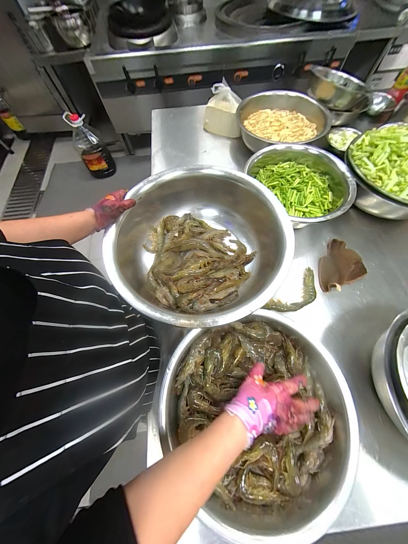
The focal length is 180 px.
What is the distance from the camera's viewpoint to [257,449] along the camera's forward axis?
1.181ft

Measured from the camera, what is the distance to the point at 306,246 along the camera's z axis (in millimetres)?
604

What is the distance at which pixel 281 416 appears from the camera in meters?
0.311

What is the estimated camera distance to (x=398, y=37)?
1.195 m

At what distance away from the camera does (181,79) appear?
1413 millimetres

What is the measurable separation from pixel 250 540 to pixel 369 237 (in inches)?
32.05

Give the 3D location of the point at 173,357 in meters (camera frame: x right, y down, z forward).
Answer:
(-0.067, 0.187, 0.392)

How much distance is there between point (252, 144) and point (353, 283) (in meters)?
0.663

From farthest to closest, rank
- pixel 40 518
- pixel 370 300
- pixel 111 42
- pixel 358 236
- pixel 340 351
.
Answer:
pixel 111 42, pixel 358 236, pixel 370 300, pixel 340 351, pixel 40 518

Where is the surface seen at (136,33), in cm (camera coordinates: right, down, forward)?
(-44.6, -158.6, 118.5)

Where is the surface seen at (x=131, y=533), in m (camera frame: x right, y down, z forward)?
(-0.086, 0.310, 0.211)

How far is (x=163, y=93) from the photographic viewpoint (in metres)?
1.508

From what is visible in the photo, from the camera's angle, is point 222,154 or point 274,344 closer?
point 274,344

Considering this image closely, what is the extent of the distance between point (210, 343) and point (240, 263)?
0.881 feet

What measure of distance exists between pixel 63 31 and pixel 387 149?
2.126 meters

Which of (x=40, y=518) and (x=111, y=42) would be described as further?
(x=111, y=42)

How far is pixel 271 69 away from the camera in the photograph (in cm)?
134.6

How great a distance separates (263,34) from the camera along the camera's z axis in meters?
1.217

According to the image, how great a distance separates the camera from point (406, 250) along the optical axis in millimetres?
610

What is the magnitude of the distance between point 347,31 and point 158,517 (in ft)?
7.963

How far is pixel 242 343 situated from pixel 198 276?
0.212 metres

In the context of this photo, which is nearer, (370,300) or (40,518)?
(40,518)

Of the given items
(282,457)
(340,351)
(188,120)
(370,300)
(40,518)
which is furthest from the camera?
(188,120)
